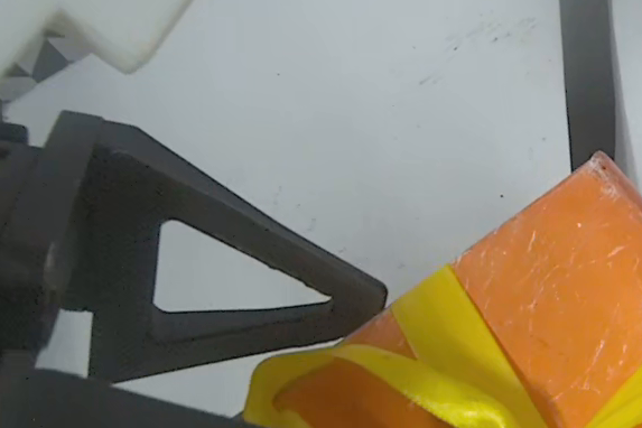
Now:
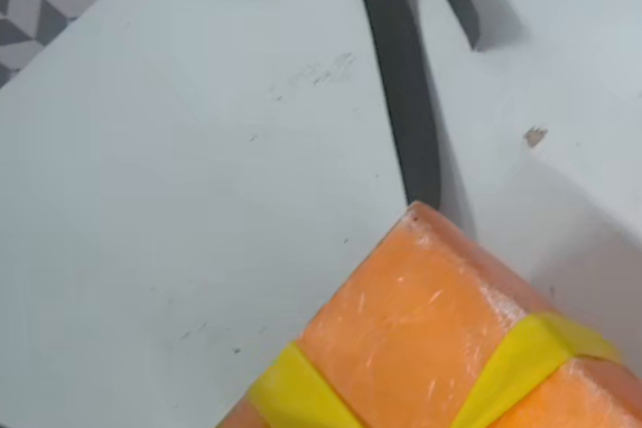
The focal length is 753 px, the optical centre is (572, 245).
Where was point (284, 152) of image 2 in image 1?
[448, 102]
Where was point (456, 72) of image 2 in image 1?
[639, 55]
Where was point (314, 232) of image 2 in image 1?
[467, 183]
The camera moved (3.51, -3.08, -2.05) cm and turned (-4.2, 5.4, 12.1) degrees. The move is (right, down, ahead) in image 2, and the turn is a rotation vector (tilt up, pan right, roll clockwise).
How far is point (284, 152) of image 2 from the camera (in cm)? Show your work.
Match in image 1: (448, 102)
Lens distortion: small, but non-square pixels can throw off triangulation
Estimated depth ~ 37.8 cm
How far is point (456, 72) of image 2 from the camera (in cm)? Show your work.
Match in image 1: (639, 55)
Lens distortion: small, but non-square pixels can throw off triangulation
Estimated depth ~ 36.5 cm
